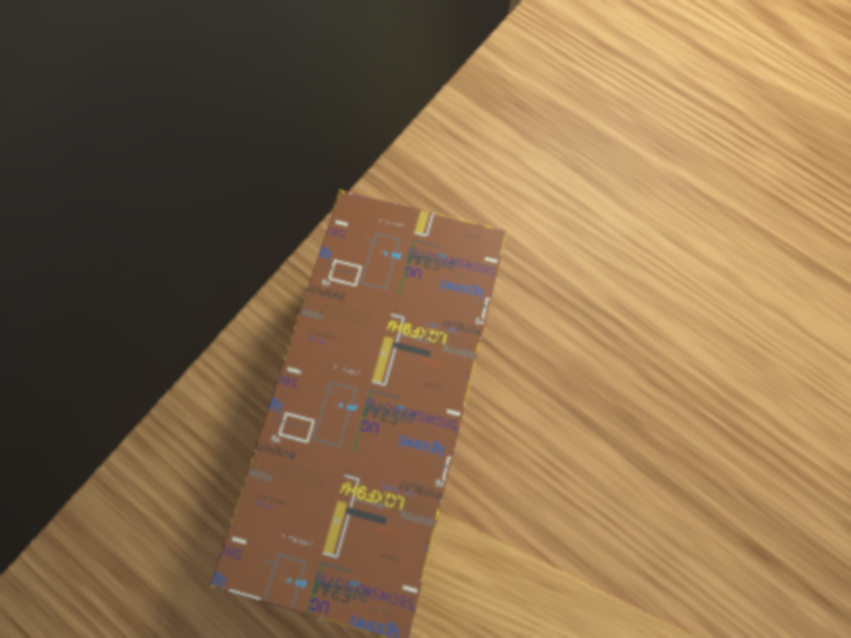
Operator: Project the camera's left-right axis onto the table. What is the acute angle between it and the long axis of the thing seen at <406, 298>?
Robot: about 75 deg
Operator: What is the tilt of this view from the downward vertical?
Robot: about 14 deg
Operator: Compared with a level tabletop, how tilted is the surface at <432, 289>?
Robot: about 0 deg
